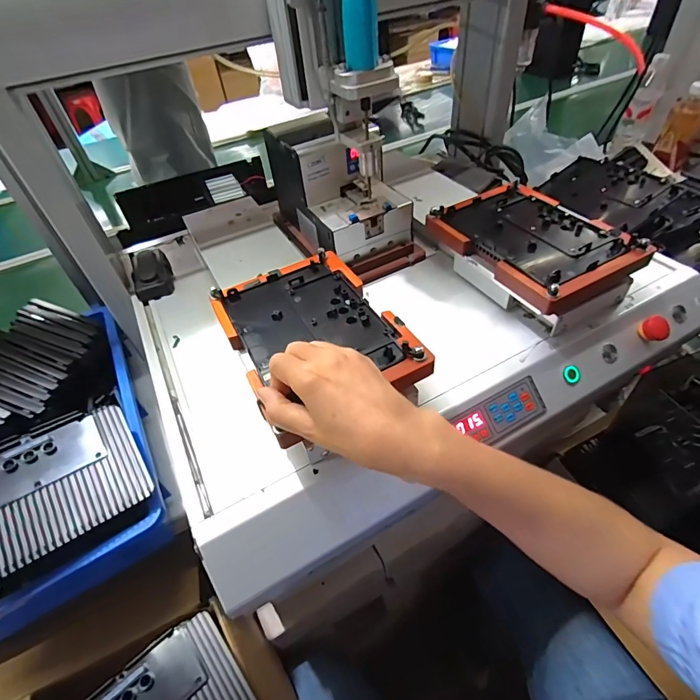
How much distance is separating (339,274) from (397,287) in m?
0.12

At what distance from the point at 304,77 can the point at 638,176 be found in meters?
0.53

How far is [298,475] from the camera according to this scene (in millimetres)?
379

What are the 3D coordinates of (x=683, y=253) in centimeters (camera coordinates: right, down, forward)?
(61.7, -17.9, 75.3)

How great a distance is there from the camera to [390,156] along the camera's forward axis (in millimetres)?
735

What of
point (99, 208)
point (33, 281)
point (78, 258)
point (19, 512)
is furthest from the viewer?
point (99, 208)

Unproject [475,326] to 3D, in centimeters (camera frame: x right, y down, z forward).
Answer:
(15.2, -2.9, 49.4)

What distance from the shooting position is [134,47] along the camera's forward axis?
1.489 ft

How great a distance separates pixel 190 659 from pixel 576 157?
919 millimetres

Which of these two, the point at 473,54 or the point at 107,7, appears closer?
the point at 107,7

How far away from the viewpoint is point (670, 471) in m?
0.53

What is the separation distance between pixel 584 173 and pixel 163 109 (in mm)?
966

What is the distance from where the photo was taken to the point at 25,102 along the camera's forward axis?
1.397 feet

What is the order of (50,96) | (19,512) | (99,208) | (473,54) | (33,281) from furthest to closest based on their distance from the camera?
(99,208), (50,96), (33,281), (473,54), (19,512)

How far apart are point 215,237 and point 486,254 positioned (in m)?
0.39

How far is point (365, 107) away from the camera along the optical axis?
17.35 inches

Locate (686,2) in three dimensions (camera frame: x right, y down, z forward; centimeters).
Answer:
(68.2, -70.5, 82.5)

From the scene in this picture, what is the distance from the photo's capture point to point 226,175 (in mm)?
954

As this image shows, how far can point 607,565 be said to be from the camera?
0.981ft

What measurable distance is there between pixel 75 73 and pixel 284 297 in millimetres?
322

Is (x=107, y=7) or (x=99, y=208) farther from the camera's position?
(x=99, y=208)

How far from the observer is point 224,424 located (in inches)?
16.67
